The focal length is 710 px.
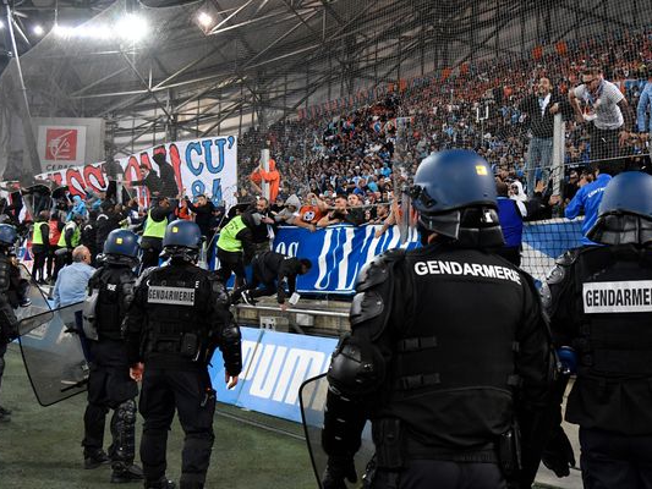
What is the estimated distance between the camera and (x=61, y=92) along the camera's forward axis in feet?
65.6

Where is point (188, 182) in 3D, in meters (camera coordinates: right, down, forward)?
(-2.46, -1.11, 12.84)

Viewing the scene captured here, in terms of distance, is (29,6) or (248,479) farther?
(29,6)

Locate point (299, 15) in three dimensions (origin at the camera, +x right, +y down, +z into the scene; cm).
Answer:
(-58, -496, 1543)

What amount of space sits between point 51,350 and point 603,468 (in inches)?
201

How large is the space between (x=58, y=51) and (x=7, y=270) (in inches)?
539

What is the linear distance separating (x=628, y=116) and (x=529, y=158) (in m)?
1.16

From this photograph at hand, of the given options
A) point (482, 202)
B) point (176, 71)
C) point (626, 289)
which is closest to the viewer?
point (482, 202)

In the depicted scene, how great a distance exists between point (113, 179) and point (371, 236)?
8984mm

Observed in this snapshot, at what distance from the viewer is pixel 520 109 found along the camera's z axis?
8.63 meters

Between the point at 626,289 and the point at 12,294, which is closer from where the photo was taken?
the point at 626,289

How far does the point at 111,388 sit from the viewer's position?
581 centimetres

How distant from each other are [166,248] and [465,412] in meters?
3.21

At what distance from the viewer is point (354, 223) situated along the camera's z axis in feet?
33.0

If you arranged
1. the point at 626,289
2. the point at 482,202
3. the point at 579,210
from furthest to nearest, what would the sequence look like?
1. the point at 579,210
2. the point at 626,289
3. the point at 482,202

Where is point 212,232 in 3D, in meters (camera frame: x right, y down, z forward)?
(-2.00, -0.20, 12.54)

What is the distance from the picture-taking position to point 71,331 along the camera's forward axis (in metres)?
6.40

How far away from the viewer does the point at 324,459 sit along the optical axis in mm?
2650

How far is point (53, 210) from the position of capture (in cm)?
1801

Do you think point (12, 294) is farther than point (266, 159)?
No

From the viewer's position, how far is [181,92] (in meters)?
19.3

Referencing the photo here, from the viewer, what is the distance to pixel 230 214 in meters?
11.6

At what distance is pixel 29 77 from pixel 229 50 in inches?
250
